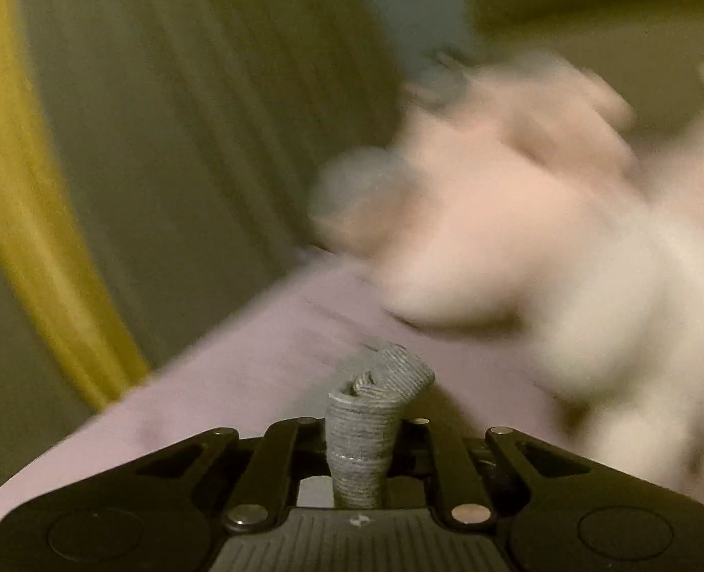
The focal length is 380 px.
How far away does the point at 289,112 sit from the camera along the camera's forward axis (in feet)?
4.236

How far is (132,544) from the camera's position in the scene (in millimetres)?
41

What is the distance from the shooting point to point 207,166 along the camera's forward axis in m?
1.193

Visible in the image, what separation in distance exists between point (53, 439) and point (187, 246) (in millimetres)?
929

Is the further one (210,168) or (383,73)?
(383,73)

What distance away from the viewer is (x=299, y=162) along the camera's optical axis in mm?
1337

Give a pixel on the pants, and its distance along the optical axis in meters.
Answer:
(369, 417), 0.089 meters

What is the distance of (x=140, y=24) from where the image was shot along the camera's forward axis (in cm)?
95.4

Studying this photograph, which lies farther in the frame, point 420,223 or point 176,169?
point 176,169

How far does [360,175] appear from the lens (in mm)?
360

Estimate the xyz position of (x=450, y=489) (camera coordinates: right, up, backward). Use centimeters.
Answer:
(1.8, -3.7, -6.2)

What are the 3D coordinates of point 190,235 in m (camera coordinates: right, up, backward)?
(-0.547, 0.179, -1.208)

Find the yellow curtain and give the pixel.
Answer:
(10, 183)

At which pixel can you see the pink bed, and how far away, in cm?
(253, 365), 48.3 cm

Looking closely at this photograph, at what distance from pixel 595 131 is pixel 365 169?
8.54 inches

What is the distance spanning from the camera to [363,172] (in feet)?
1.182

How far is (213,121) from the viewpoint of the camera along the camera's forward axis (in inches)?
46.17

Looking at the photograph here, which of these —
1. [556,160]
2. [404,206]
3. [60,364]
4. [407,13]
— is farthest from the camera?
[407,13]

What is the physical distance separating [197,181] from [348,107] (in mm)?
650

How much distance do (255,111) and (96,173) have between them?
0.596 metres

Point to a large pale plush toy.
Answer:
(557,254)
